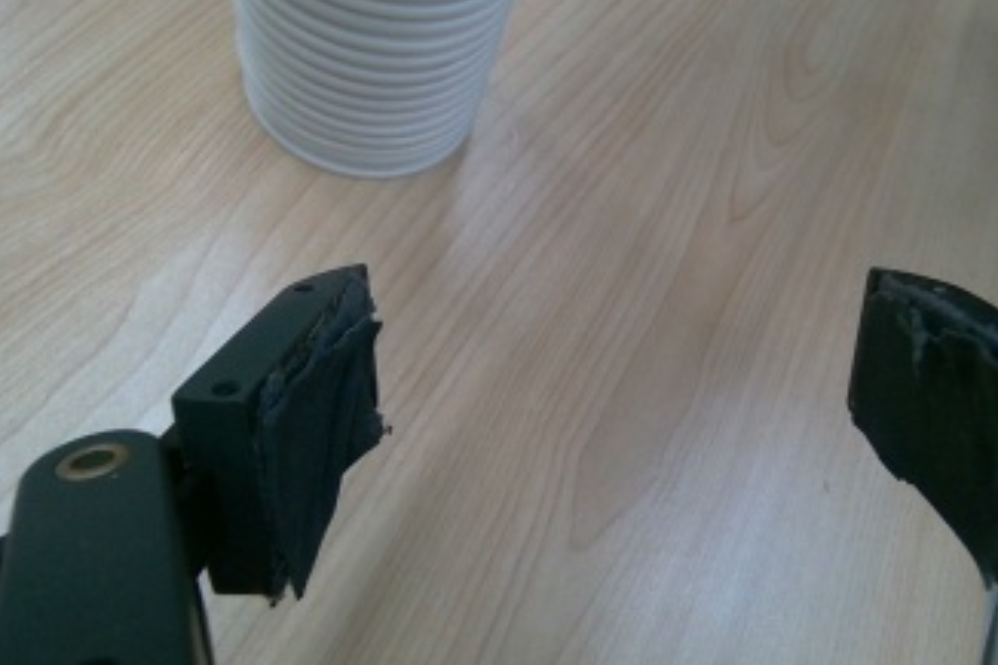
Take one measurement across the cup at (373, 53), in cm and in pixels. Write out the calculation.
Physical span ≈ 6.8 cm
Endpoints: (240, 53), (494, 53)
Span in pixels = 494 - 240 = 254 px
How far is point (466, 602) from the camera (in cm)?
16.2
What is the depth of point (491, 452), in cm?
17.9
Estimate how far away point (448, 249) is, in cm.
20.0
